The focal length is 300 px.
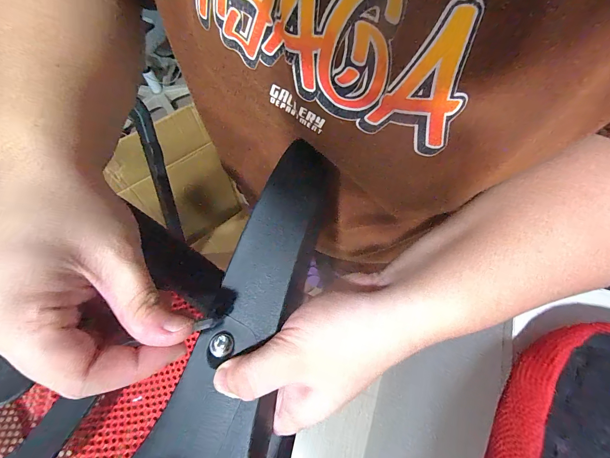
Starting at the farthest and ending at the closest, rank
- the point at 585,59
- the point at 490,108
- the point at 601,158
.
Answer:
1. the point at 601,158
2. the point at 490,108
3. the point at 585,59

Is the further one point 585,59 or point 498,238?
point 498,238

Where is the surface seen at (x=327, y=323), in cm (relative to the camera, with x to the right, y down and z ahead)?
(1.1, 4.6, 14.6)

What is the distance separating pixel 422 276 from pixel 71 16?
25.5 cm

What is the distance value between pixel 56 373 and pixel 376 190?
19.2 centimetres

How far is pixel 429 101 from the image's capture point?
13.6 cm

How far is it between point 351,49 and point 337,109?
0.030m

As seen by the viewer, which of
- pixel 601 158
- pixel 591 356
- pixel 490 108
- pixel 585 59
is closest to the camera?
pixel 585 59

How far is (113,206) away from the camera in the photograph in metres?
0.141

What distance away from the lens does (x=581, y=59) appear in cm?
10.7

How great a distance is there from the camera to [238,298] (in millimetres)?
176

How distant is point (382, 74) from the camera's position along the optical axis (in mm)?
135

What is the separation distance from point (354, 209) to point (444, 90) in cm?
12.7

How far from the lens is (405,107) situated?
141mm

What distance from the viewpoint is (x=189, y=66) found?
8.17 inches

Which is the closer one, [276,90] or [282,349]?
[282,349]

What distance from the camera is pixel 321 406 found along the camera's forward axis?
0.151 meters

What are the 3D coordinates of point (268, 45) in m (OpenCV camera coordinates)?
(-0.019, -0.097, 0.159)

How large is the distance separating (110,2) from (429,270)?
0.888 ft

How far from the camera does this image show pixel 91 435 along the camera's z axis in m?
0.188

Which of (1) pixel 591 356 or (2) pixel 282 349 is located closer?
(2) pixel 282 349

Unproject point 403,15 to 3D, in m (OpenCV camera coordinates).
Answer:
(0.038, -0.083, 0.117)

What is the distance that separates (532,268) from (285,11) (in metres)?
0.170
